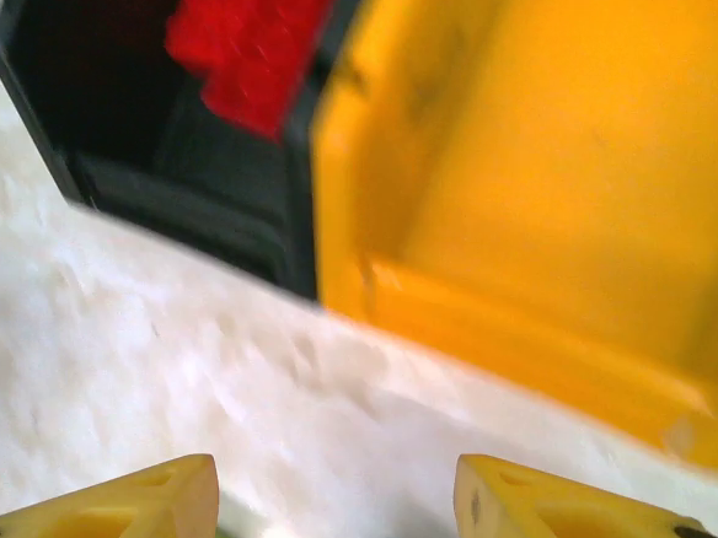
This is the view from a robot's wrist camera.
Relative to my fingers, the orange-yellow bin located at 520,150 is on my right.
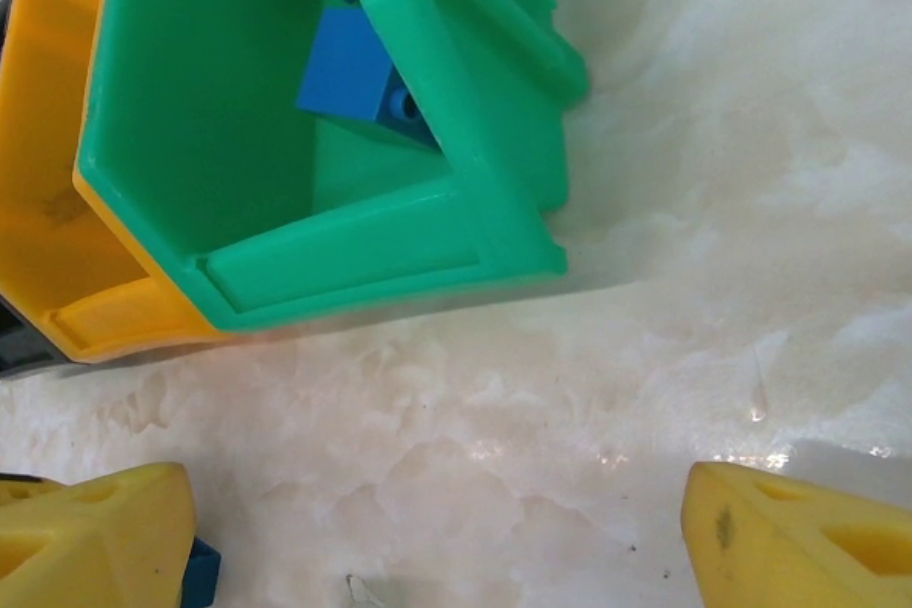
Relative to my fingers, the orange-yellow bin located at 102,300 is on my left.
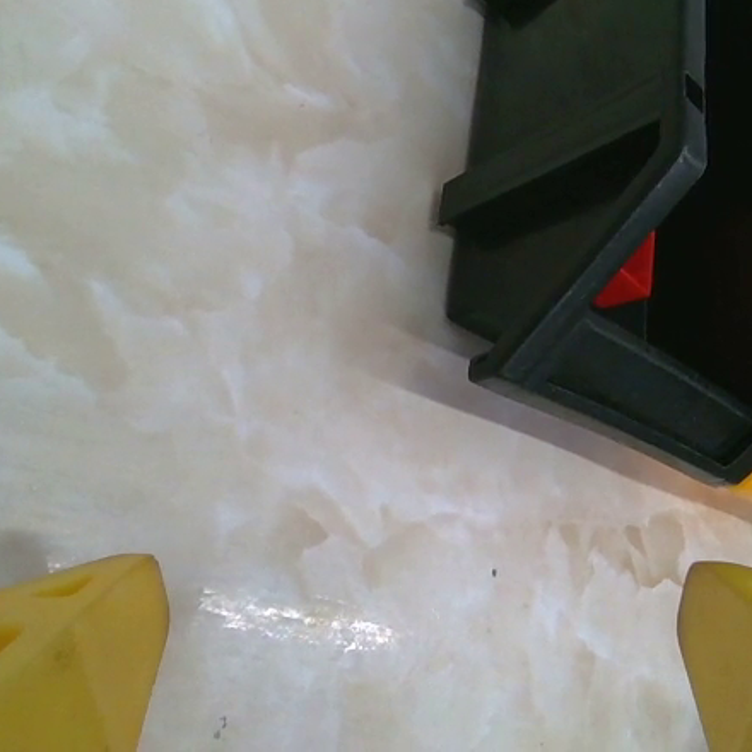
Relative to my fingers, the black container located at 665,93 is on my right.
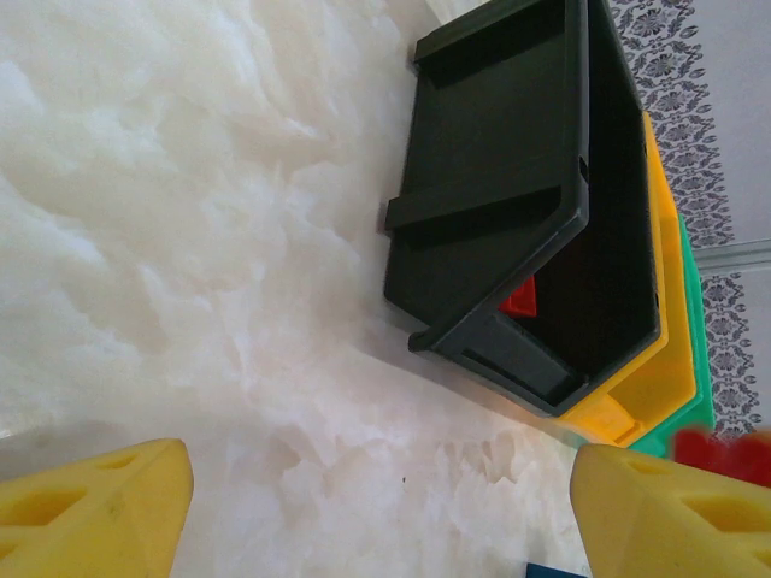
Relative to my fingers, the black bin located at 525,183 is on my right.
